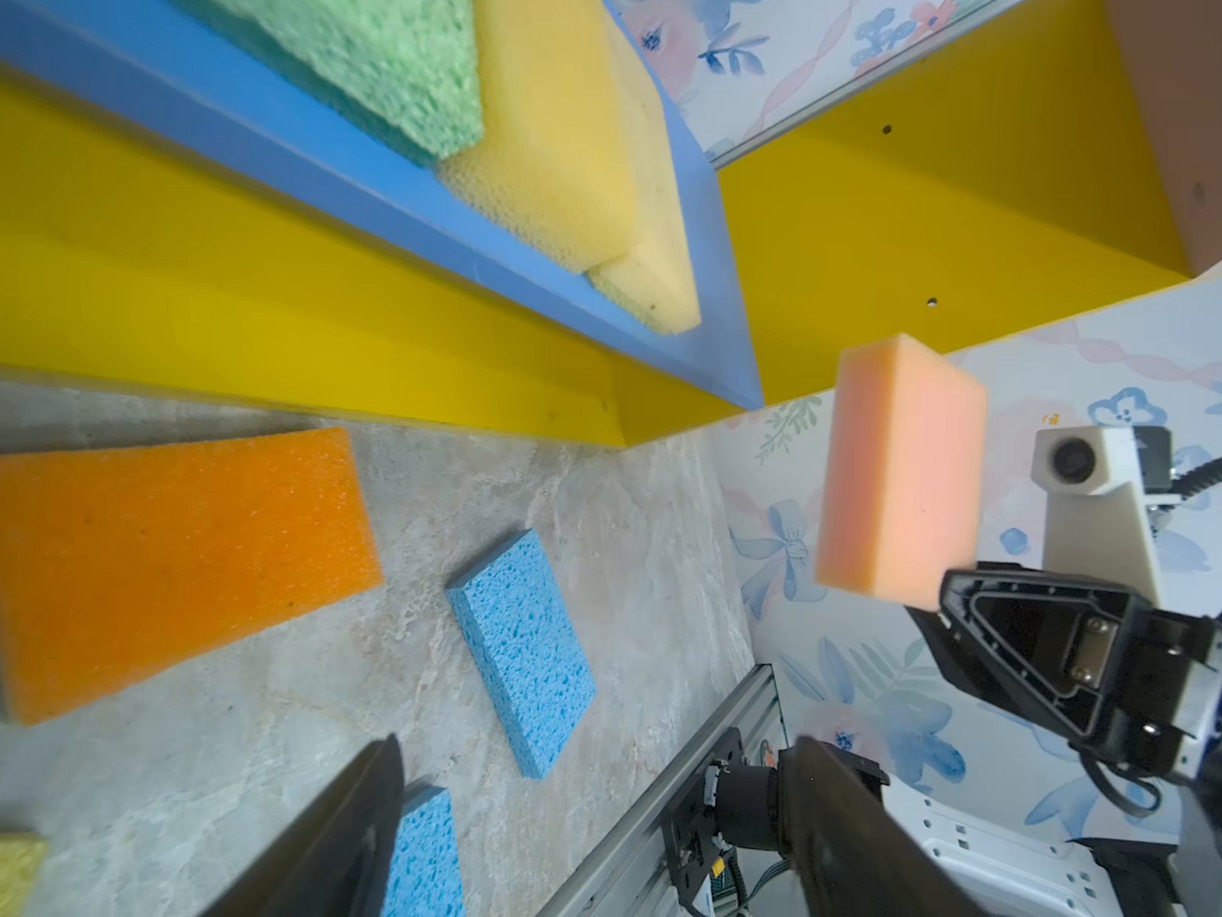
Q: Does reaching the green sponge at (384, 59) with the camera take a longer move than reaching the blue sponge at (506, 600)?
A: no
Q: If the blue sponge at (506, 600) rolls and bumps the peach rectangular foam sponge at (144, 555), does the peach rectangular foam sponge at (144, 555) get pushed right or left as the camera sees it?
A: left
Q: Looking at this photo, which side of the green sponge at (384, 59) holds the peach rectangular foam sponge at (144, 555), right or left?
A: left
Q: Using the usual image convention with the origin at the top-left corner, which has a smaller row index: the green sponge at (384, 59) or the blue sponge at (506, 600)?
A: the green sponge
Q: Scanning the photo from top to bottom, which of the green sponge at (384, 59) or the peach rectangular foam sponge at (144, 555) would you reach last?
A: the peach rectangular foam sponge
